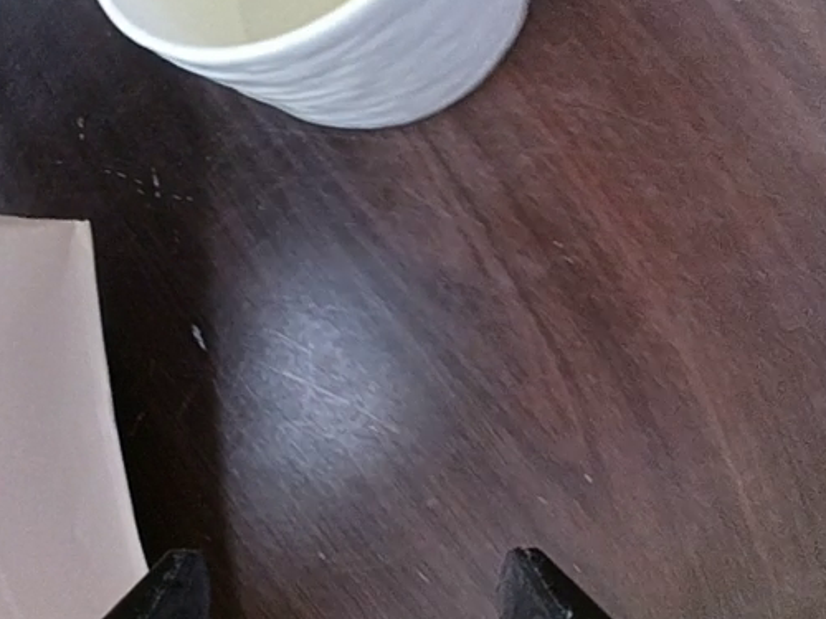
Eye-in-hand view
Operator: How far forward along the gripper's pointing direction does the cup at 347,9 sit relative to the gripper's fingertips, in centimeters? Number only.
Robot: 3.6
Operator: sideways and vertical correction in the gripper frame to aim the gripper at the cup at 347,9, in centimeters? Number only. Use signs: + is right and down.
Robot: [-0.1, -9.5]
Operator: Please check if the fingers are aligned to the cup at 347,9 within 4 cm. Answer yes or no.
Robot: No.
